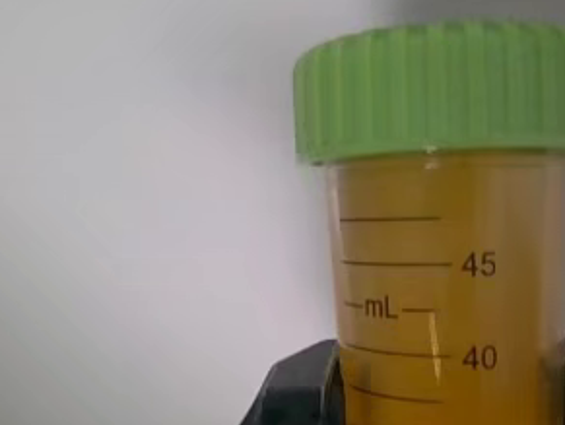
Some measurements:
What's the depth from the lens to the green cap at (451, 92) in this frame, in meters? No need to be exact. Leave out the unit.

0.07

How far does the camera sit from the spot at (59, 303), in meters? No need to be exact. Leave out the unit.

0.14

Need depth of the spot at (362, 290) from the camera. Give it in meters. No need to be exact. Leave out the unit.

0.08

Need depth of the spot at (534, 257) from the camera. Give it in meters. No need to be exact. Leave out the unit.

0.08

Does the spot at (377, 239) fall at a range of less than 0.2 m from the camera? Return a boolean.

true

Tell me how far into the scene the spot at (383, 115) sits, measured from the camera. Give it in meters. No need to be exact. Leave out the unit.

0.07

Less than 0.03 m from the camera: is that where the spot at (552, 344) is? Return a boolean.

false

